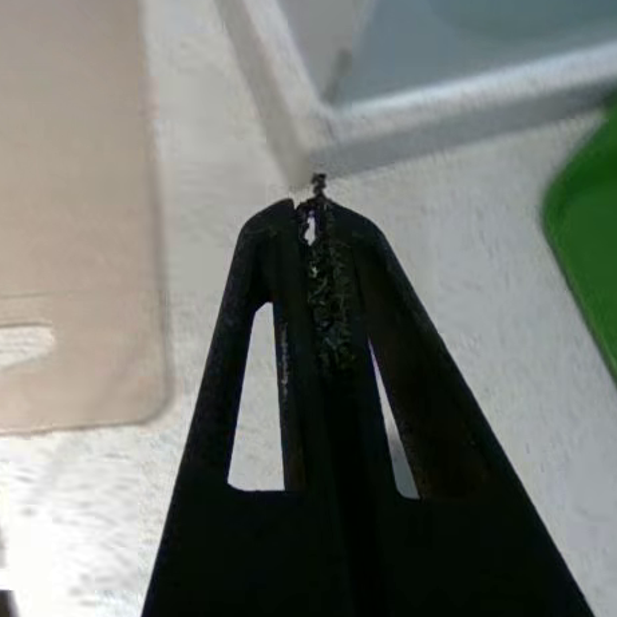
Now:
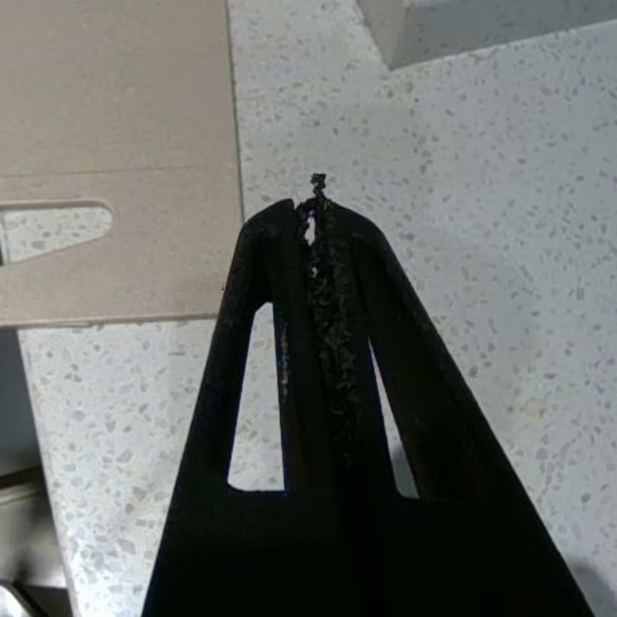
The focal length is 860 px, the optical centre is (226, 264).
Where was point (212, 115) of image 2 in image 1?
[139, 240]
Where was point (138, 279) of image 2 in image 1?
[79, 392]
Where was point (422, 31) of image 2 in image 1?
[318, 165]
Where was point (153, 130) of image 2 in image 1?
[88, 255]
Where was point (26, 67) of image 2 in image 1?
out of view
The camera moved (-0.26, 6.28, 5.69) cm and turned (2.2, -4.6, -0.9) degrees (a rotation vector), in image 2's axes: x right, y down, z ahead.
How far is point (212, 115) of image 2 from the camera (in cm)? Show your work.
Match in image 1: (139, 240)
Lens distortion: small
Without the rotation = (139, 240) rotated by (-2.2, 4.6, 0.9) degrees = (208, 272)
Disparity in y = 272 - 115 = 157 px
Pixels from centre = 272 - 264 = 8 px
Depth = (focal length · move down - pixels from centre · move ahead) / disparity = (860 · 6.28 - 8 · 5.69) / 157 = (5400.8 - 45.52) / 157 = 5355.28 / 157 = 34.1 cm
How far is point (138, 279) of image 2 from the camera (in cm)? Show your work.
Match in image 1: (79, 392)
Lens distortion: small
Without the rotation = (79, 392) rotated by (-2.2, 4.6, 0.9) degrees = (146, 423)
Disparity in y = 423 - 279 = 144 px
Pixels from centre = 423 - 264 = 159 px
Depth = (focal length · move down - pixels from centre · move ahead) / disparity = (860 · 6.28 - 159 · 5.69) / 144 = (5400.8 - 904.71) / 144 = 4496.09 / 144 = 31.2 cm
